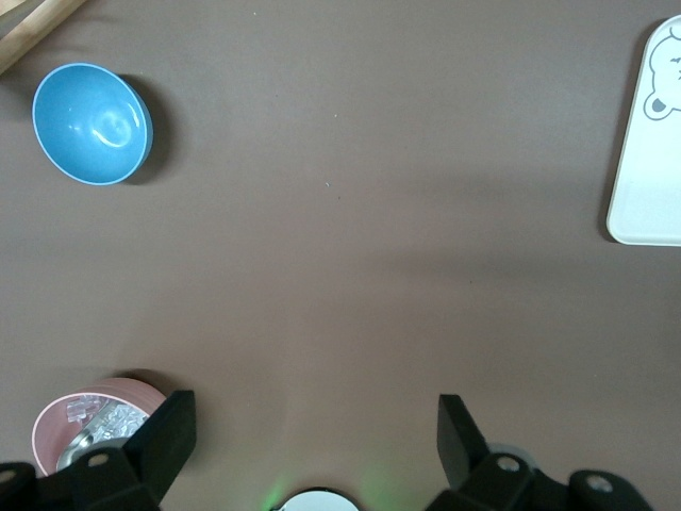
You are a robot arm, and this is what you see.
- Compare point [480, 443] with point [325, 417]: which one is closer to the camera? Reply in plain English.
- Point [480, 443] is in front.
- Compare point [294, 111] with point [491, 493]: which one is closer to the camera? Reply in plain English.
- Point [491, 493] is in front.
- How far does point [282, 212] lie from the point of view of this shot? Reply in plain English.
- Maybe 554 mm.
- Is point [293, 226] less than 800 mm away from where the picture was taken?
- Yes
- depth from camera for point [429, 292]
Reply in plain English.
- Depth: 580 mm.
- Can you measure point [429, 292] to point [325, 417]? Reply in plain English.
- Straight line: 259 mm.
